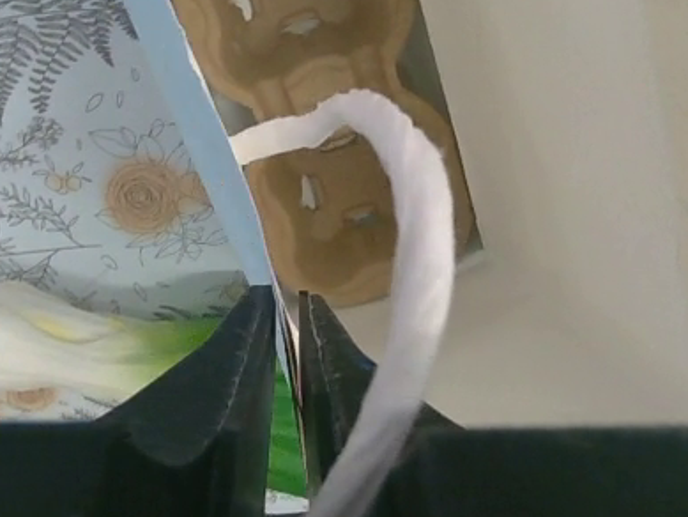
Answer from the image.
1. How far is the surface at [273, 220] located from the surface at [25, 146]? I need it in m.
0.138
2. Could you estimate how far the surface at [273, 220] is from the camera? I need it in m.
0.372
3. Give the depth of the surface at [411, 107] relative to the camera. I need it in m.
0.330
4. Please report the distance between the lens and the surface at [131, 169]. I need it in m.
0.368
5. Distance of the surface at [432, 108] from the lens? I need it in m.
0.336
6. what is distance of the surface at [20, 186] to the camera
I need it in m.
0.361
7. distance camera the surface at [25, 146]
I need it in m.
0.354
